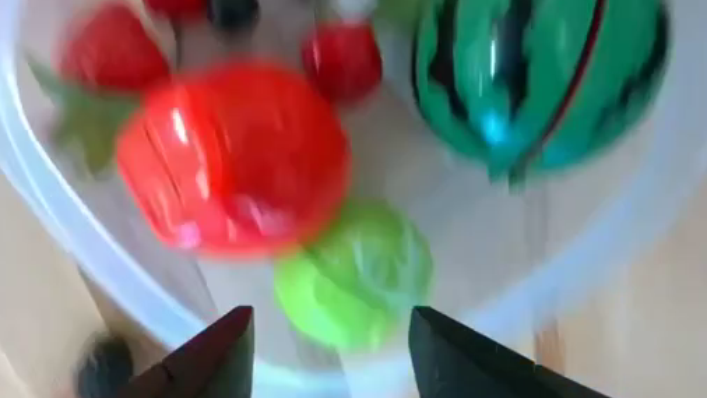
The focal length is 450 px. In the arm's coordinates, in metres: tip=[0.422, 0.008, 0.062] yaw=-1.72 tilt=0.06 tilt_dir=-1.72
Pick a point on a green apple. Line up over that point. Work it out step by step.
Green apple: at (355, 273)
Where the gripper would land: (326, 279)
Offset right in the picture ~ 0.009 m
Offset up in the picture ~ 0.001 m
Picture right, in the arm's axes = (cos(yaw), sin(yaw)) = (cos(-1.72), sin(-1.72)) = (-0.149, -0.989)
Picture up, in the arm's axes = (-sin(yaw), cos(yaw)) = (0.989, -0.149)
Move = offset right * picture right + offset up * picture up = 0.009 * (-0.149, -0.989) + 0.001 * (0.989, -0.149) = (0.000, -0.009) m
New position = tip + move = (0.422, 0.008) + (0.000, -0.009) = (0.422, -0.001) m
Length of the move = sqrt(0.000**2 + (-0.009)**2) = 0.009 m
Lined up already (within 0.02 m)? 0.009 < 0.02, so yes
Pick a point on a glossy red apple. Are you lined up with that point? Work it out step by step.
Glossy red apple: at (234, 161)
Where the gripper would land: (326, 279)
Offset right in the picture ~ -0.025 m
Offset up in the picture ~ 0.039 m
Picture right, in the arm's axes = (cos(yaw), sin(yaw)) = (cos(-1.72), sin(-1.72)) = (-0.149, -0.989)
Picture up, in the arm's axes = (-sin(yaw), cos(yaw)) = (0.989, -0.149)
Move = offset right * picture right + offset up * picture up = -0.025 * (-0.149, -0.989) + 0.039 * (0.989, -0.149) = (0.042, 0.019) m
New position = tip + move = (0.422, 0.008) + (0.042, 0.019) = (0.464, 0.027) m
Length of the move = sqrt(0.042**2 + 0.019**2) = 0.046 m
Lined up (within 0.02 m)? 0.046 >= 0.02, so no
